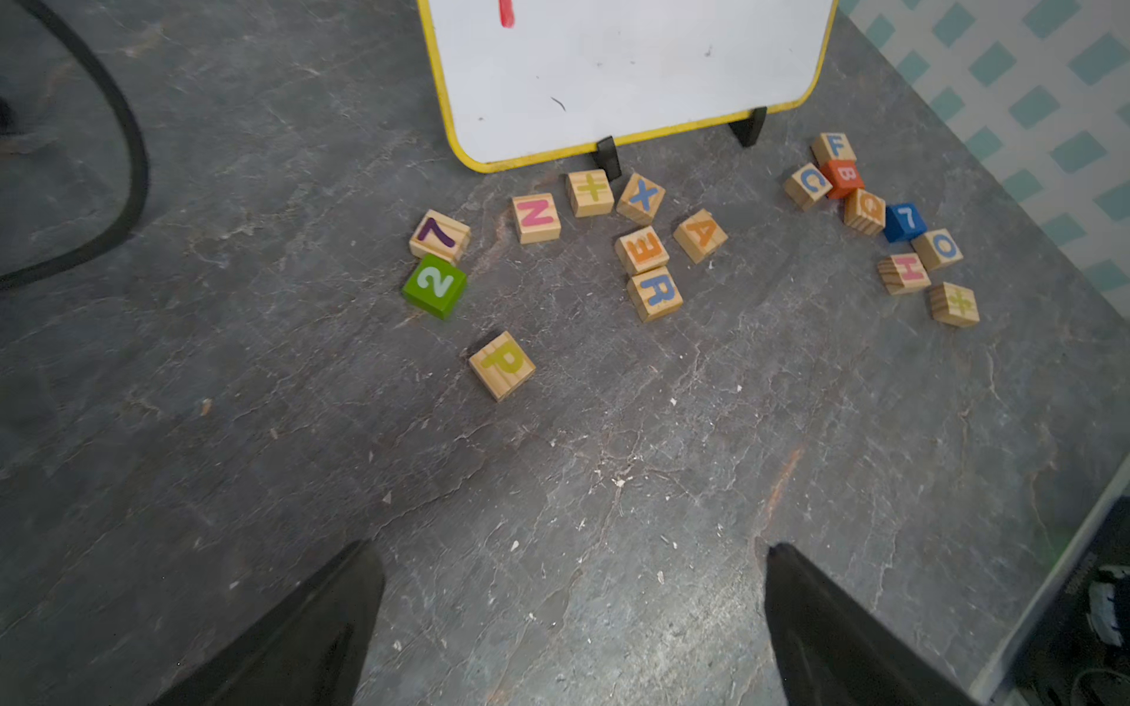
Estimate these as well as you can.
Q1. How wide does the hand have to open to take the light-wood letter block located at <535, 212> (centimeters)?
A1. 3.1 centimeters

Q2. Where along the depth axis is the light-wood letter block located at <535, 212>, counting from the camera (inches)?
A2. 11.3 inches

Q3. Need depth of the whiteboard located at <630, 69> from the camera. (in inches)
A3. 11.3 inches

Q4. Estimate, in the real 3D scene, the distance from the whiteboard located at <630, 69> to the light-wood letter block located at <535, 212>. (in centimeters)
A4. 11.8 centimeters

